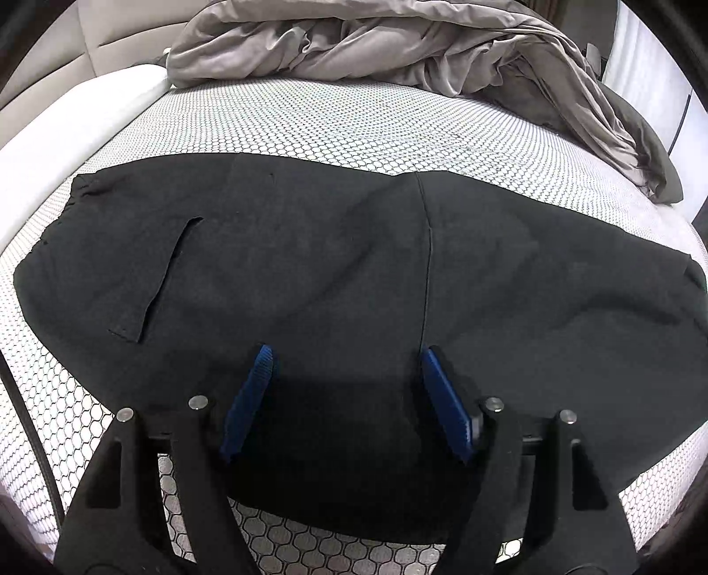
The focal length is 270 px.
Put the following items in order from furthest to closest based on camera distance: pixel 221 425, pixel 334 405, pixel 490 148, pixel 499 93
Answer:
1. pixel 499 93
2. pixel 490 148
3. pixel 334 405
4. pixel 221 425

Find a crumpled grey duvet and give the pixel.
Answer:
(398, 49)

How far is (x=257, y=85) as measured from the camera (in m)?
0.419

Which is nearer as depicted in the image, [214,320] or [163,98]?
[214,320]

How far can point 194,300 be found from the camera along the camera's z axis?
14.6cm

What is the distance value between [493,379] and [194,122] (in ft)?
1.690

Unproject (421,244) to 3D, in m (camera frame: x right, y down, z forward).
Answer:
(0.051, -0.028, 0.179)

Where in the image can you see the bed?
(354,120)

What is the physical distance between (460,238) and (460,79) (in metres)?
0.518

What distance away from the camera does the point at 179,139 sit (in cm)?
30.7

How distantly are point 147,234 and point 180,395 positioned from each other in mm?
142

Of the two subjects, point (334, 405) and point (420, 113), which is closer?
point (334, 405)

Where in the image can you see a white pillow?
[75,120]

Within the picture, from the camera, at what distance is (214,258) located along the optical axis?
165 millimetres

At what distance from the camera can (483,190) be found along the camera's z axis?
22.5 cm

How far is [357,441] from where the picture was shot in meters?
0.107

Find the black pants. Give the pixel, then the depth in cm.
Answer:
[331,266], 16.5 cm

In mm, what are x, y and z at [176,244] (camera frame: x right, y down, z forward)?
(-127, -31, 171)

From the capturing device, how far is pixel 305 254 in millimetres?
170

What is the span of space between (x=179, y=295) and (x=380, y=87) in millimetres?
537

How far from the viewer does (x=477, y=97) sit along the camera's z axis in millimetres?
518
